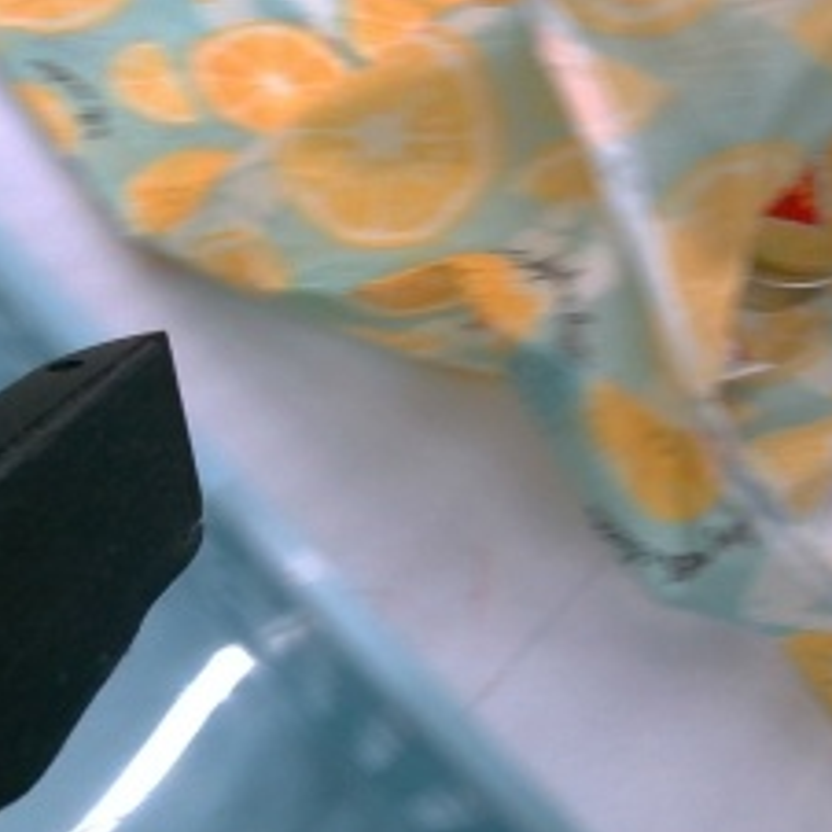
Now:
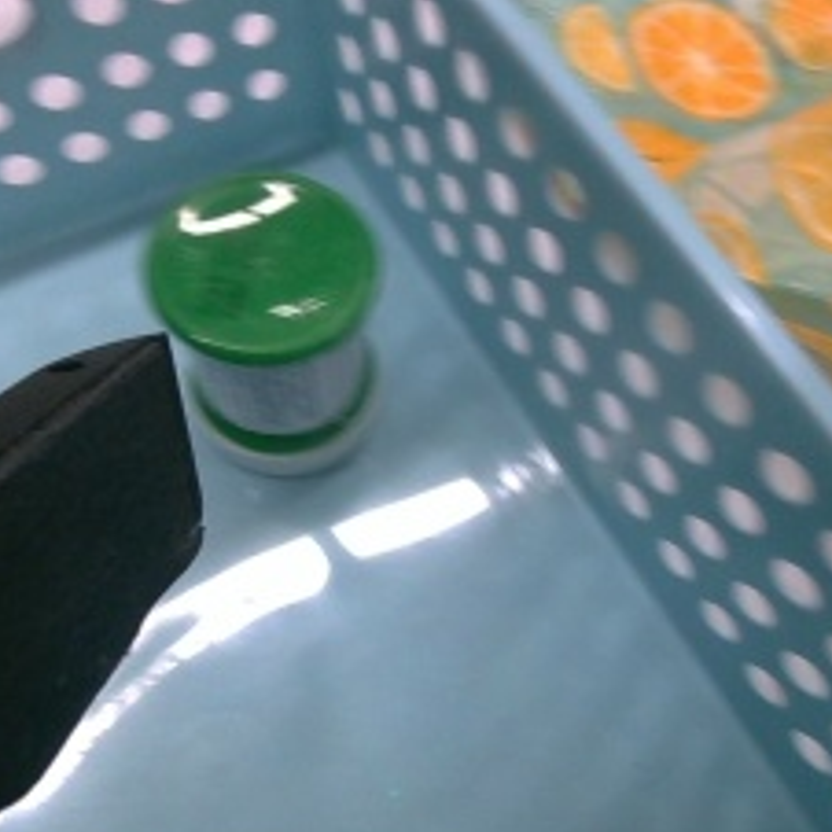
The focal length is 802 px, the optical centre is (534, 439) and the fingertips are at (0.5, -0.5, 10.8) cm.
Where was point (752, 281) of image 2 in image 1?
[276, 289]
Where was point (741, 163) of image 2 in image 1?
[243, 175]
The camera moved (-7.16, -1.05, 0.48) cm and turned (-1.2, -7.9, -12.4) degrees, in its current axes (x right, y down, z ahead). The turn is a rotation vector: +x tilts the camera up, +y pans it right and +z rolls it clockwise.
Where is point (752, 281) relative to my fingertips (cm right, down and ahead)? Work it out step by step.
In image 1: (276, 289)
Lens distortion: small
Corrected for the turn = (276, 289) rotated by (1.2, 7.9, 12.4) degrees = (430, 238)
Parallax in x = 430 − 752 = -322 px
Pixels from centre = 430 − 534 = -104 px
Depth = (focal length × move right − pixels from centre × move ahead) / parallax = (802 × (-7.16) − (-104) × 0.48) / (-322) = (-5742.32 − (-49.92)) / (-322) = -5692.4 / (-322) = 17.7 cm
Right of the camera = (x − centre x) × depth / focal length = (752 − 534) × 17.7 / 802 = 4.8 cm
Down from the camera = (y − centre y) × depth / focal length = (281 − 439) × 17.7 / 802 = -3.5 cm
Offset = (right, down, depth) − fingertips = (4.8, -3.5, 17.7) − (0.5, -0.5, 10.8) = (4.3, -3.0, 6.9) cm
Would closing now pinch that exact spot? no
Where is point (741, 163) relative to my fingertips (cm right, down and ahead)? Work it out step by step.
In image 1: (243, 175)
Lens distortion: small
Corrected for the turn = (243, 175) rotated by (1.2, 7.9, 12.4) degrees = (423, 122)
Parallax in x = 423 − 741 = -318 px
Pixels from centre = 423 − 534 = -111 px
Depth = (focal length × move right − pixels from centre × move ahead) / parallax = (802 × (-7.16) − (-111) × 0.48) / (-318) = (-5742.32 − (-53.28)) / (-318) = -5689.04 / (-318) = 17.9 cm
Right of the camera = (x − centre x) × depth / focal length = (741 − 534) × 17.9 / 802 = 4.6 cm
Down from the camera = (y − centre y) × depth / focal length = (163 − 439) × 17.9 / 802 = -6.2 cm
Offset = (right, down, depth) − fingertips = (4.6, -6.2, 17.9) − (0.5, -0.5, 10.8) = (4.1, -5.7, 7.1) cm
Would closing now pinch that exact spot? no
